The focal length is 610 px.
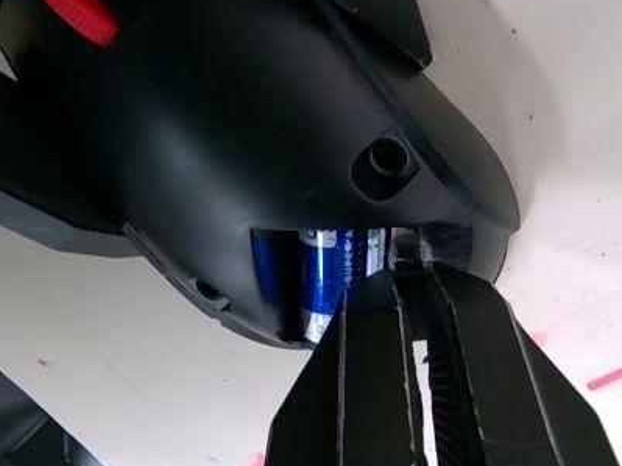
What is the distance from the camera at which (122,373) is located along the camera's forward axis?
178 mm

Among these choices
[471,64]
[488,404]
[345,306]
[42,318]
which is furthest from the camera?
[42,318]

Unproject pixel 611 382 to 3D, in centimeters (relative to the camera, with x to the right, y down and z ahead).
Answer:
(7.1, 3.5, 14.0)

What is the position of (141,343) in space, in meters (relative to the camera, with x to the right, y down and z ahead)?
(-0.046, 0.030, 0.170)

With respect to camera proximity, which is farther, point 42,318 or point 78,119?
point 42,318

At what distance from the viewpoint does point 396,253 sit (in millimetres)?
111

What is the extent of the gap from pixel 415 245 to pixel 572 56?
4.5cm

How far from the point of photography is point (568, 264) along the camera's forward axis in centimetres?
12.9

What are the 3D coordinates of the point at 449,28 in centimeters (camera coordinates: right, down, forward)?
(2.5, -3.7, 11.2)

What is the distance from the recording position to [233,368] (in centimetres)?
16.7

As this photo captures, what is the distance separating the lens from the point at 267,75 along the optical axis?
93 mm

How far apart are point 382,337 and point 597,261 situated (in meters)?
0.071

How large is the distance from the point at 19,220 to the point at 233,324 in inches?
1.68

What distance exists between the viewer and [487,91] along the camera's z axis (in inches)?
4.56

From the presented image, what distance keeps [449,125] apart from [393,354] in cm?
4.7

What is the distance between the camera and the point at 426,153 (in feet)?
0.321

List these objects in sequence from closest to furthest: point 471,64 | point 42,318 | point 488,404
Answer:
point 488,404, point 471,64, point 42,318

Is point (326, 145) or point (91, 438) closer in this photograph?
point (326, 145)

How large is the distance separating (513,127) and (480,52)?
0.016 meters

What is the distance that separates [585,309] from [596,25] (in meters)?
0.061

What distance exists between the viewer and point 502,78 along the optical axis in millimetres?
114

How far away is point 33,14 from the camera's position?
0.105 meters

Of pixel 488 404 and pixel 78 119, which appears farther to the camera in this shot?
pixel 78 119
